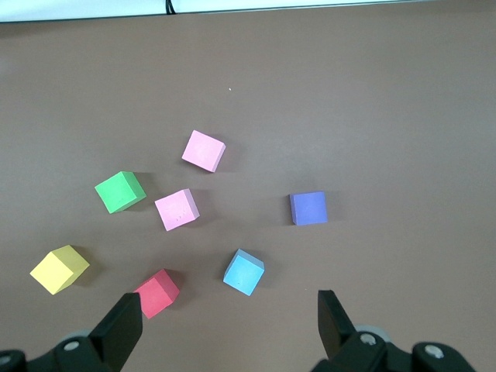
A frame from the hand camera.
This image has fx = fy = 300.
the light blue cube at (245, 270) from gripper fingertips ... 42.6 cm
